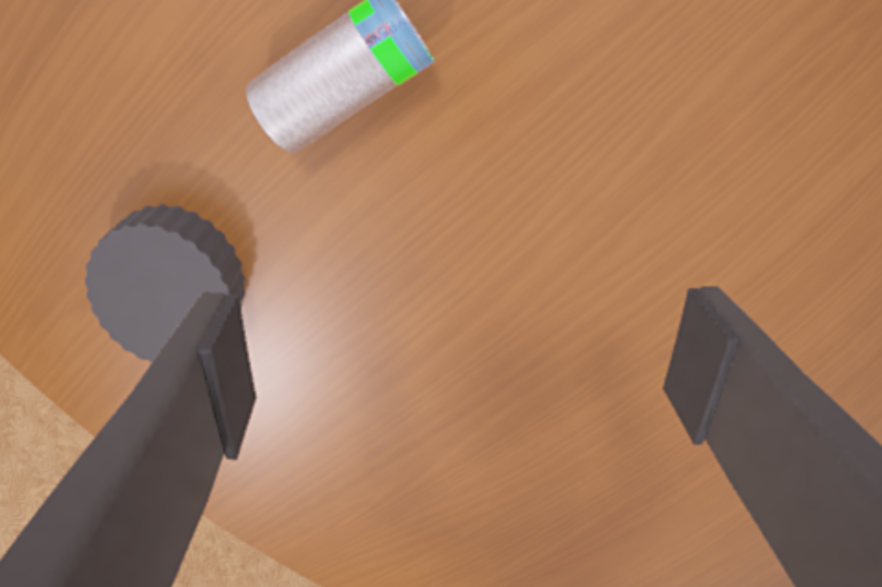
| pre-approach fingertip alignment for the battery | 2.9 centimeters to the left and 3.5 centimeters up |
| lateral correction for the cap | Left |
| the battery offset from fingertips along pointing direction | 7.7 centimeters |
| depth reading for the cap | 18.2 centimeters |
